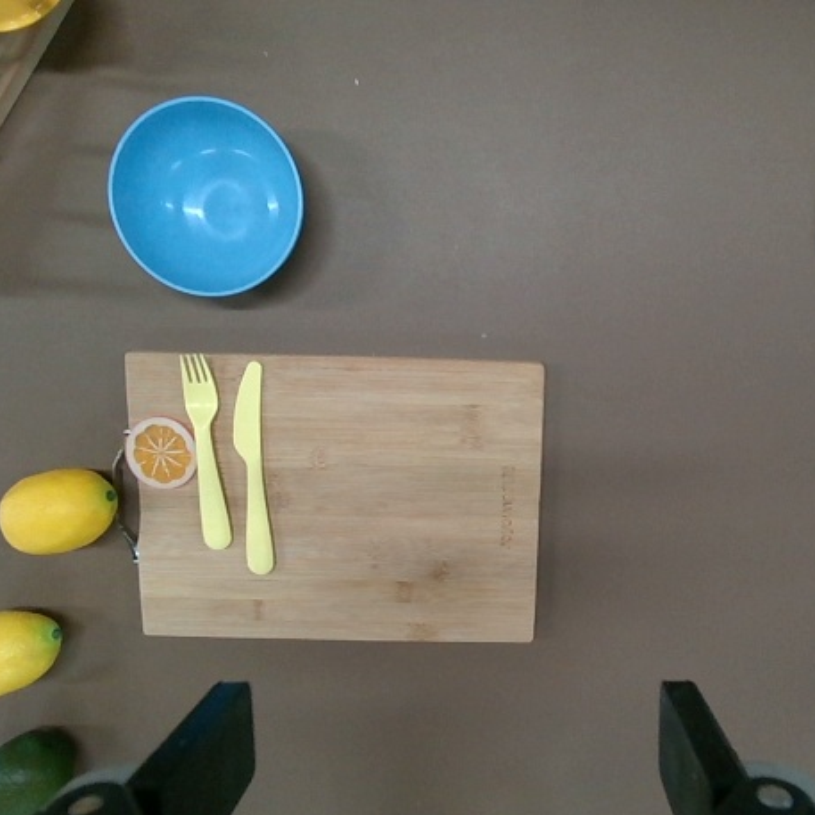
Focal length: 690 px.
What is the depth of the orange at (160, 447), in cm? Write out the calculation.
Actual size ≈ 5.6 cm
Opposite edges: (160, 418), (160, 487)
Size in pixels = 487 - 418 = 69 px
Depth = focal length * actual size / size in pixels = 690 * 5.6 / 69 = 56.0 cm
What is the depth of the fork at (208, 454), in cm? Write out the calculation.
Actual size ≈ 15.8 cm
Opposite edges: (194, 353), (221, 548)
Size in pixels = sqrt((221 - 194)^2 + (548 - 353)^2) = 197 px
Depth = focal length * actual size / size in pixels = 690 * 15.8 / 197 = 55.3 cm
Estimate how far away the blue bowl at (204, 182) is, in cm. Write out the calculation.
Actual size ≈ 13.6 cm
Opposite edges: (206, 97), (206, 295)
Size in pixels = 295 - 97 = 198 px
Depth = focal length * actual size / size in pixels = 690 * 13.6 / 198 = 47.4 cm
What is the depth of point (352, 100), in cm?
52.4
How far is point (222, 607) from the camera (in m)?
0.58
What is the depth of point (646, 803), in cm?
62.9
